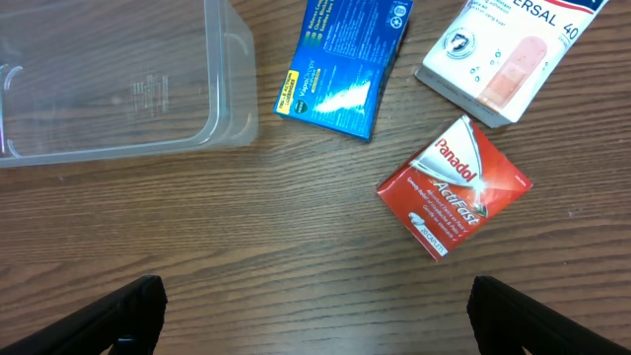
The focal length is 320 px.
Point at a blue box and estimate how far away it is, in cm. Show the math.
Position in the image: (329, 97)
Edges: (299, 43), (390, 72)
Span in pixels = √((390 - 299)² + (72 - 43)²) = 96 px
Real span ≈ 7.5 cm
Depth = focal length · real span / span in pixels = 320 · 7.5 / 96 = 25.0 cm
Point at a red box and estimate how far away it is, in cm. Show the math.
Position in the image: (458, 181)
Edges: (407, 227), (497, 150)
Span in pixels = √((497 - 407)² + (227 - 150)²) = 118 px
Real span ≈ 8.5 cm
Depth = focal length · real span / span in pixels = 320 · 8.5 / 118 = 23.1 cm
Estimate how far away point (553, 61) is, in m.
0.213
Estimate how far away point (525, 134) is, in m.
0.252
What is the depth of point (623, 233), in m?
0.240
